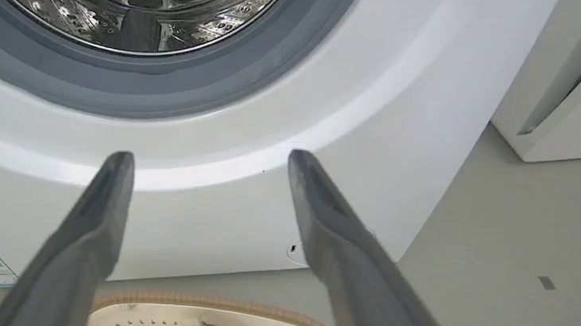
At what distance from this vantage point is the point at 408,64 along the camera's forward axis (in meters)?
0.334

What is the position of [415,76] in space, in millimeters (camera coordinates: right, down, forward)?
(99, -70, 333)

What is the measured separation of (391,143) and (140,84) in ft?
0.788

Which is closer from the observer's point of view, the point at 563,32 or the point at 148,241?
the point at 148,241

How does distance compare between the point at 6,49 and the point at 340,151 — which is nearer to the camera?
the point at 6,49

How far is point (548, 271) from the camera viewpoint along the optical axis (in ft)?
2.129

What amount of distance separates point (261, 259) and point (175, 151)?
22.1 cm

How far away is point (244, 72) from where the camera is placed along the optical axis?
0.321 m

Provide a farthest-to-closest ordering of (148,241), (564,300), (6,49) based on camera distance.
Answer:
1. (564,300)
2. (148,241)
3. (6,49)

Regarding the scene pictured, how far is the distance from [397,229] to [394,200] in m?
0.070

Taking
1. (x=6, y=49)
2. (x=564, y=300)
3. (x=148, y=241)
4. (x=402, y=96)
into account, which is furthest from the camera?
(x=564, y=300)

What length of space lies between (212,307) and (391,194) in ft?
0.744

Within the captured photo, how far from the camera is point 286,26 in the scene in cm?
31.2

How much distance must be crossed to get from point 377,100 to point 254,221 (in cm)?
19.7

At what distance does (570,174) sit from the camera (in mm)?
780

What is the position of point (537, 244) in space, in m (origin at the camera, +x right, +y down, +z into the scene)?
(0.378, 0.125, 0.678)

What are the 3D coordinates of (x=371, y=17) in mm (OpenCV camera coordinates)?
(61, -112, 308)

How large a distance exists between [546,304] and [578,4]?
43.4 centimetres

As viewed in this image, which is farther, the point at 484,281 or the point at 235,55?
the point at 484,281

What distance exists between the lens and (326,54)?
32.6 cm

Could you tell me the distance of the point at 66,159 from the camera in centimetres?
35.3

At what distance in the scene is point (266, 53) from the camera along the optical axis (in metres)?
0.314

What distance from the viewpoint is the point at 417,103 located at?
0.355 m
